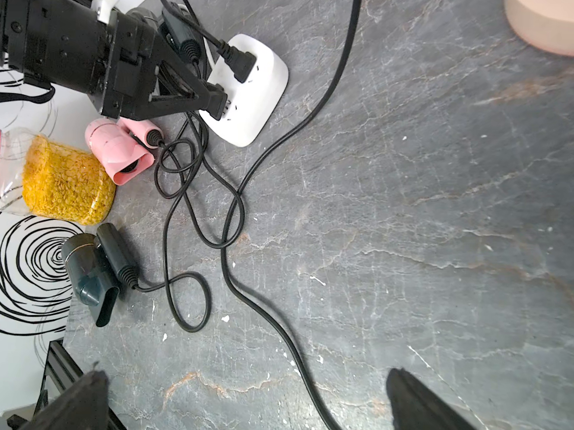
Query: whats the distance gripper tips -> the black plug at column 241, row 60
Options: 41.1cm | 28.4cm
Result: 28.4cm
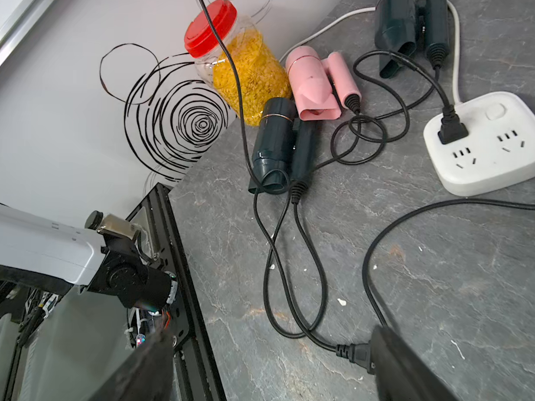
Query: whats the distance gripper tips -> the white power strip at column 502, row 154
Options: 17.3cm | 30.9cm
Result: 30.9cm
